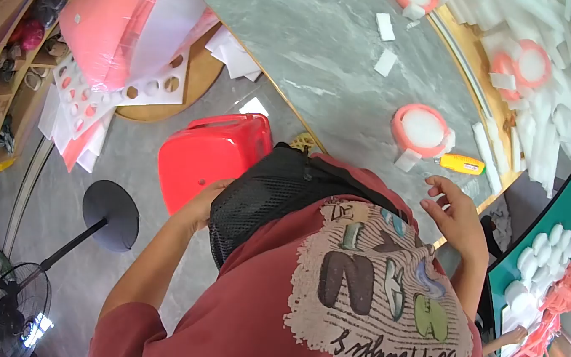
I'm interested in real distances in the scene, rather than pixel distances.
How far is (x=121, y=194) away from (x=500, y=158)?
1672mm

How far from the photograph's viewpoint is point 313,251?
0.554 ft

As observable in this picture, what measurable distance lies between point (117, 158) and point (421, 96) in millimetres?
1395

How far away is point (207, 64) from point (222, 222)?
3.357 ft

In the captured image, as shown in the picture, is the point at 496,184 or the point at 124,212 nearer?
the point at 496,184

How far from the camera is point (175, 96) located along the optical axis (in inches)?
43.80

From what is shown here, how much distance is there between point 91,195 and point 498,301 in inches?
81.25

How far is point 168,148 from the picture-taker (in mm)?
719

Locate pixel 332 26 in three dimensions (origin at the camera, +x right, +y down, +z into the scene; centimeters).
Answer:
(8.5, -28.8, 41.9)

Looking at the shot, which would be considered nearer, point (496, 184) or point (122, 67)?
point (496, 184)

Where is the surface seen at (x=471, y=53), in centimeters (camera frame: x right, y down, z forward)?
(43.0, -31.2, 43.6)

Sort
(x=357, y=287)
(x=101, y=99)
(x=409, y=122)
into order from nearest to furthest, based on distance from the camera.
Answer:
(x=357, y=287)
(x=409, y=122)
(x=101, y=99)

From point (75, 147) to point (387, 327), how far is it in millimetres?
1555

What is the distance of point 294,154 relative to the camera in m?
0.33

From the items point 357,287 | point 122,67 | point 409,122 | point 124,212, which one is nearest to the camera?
point 357,287

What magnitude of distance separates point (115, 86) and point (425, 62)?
3.367ft

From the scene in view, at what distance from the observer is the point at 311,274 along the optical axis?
0.15 m

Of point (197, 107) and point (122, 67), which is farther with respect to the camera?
point (197, 107)

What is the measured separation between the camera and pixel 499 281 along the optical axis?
1.823ft

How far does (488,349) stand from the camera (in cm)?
60.2

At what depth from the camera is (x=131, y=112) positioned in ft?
3.62

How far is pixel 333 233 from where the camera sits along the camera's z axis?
203 millimetres

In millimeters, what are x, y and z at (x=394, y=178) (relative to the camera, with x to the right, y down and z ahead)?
(216, -5, 480)
